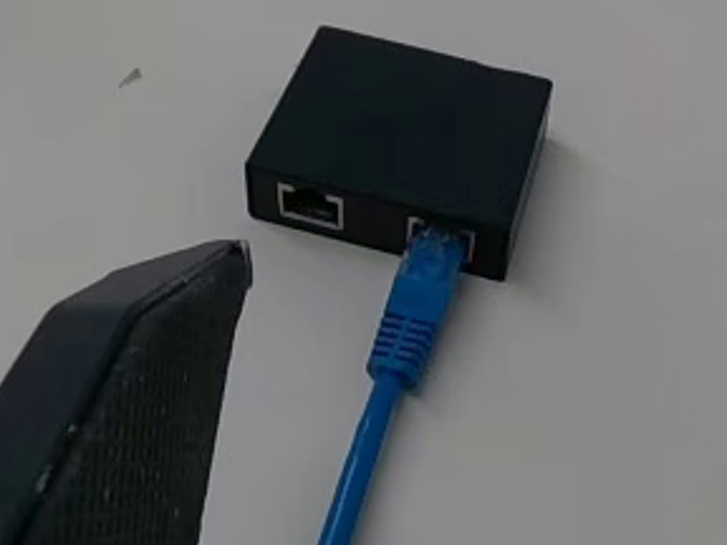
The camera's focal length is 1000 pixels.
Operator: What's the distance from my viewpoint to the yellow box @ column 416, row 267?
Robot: not in frame
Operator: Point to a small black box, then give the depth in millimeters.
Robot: column 407, row 142, 203mm
